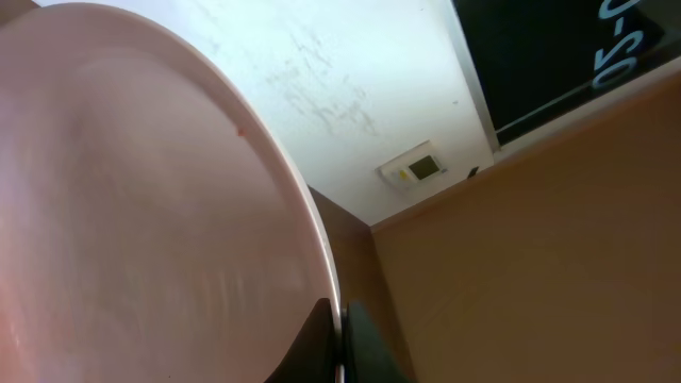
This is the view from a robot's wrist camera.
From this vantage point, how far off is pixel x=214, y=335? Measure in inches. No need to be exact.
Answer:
5 inches
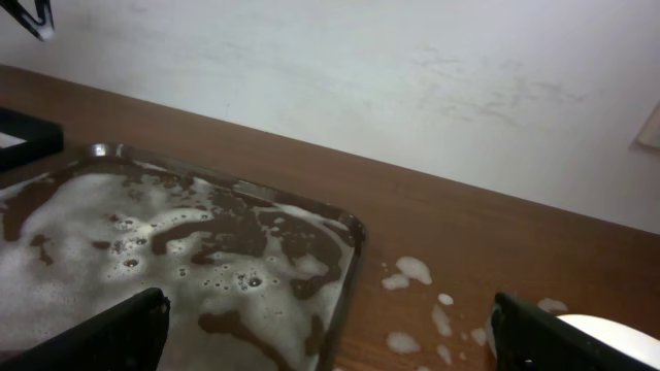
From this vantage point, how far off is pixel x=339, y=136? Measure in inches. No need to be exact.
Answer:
25 inches
